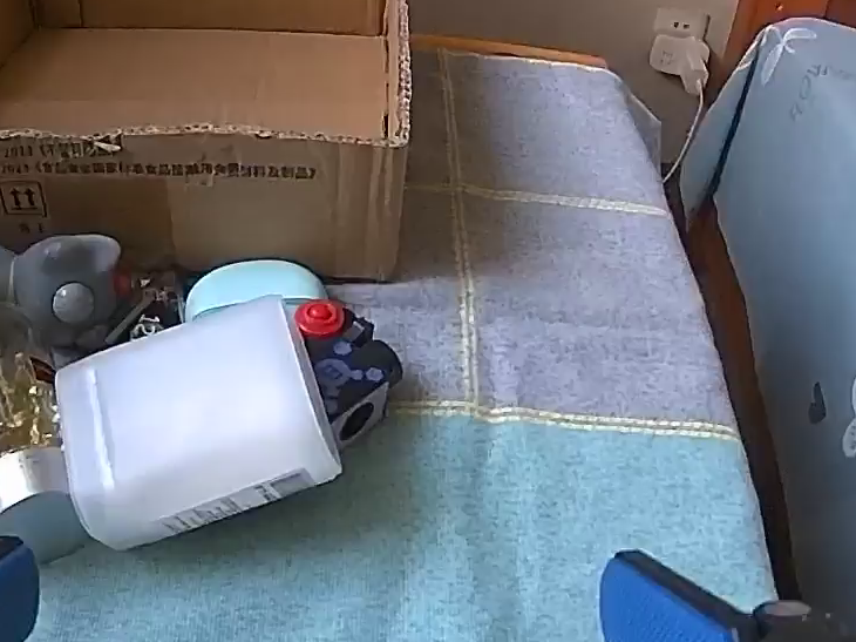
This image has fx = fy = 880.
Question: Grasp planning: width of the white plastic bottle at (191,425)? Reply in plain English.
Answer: 8.5 cm or so.

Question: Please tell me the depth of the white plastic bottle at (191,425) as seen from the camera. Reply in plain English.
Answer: Maybe 27.4 cm.

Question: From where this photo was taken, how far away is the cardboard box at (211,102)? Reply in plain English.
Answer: Somewhere near 48.1 cm.

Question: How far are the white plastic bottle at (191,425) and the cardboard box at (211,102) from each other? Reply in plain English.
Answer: Looks like 26.5 cm.

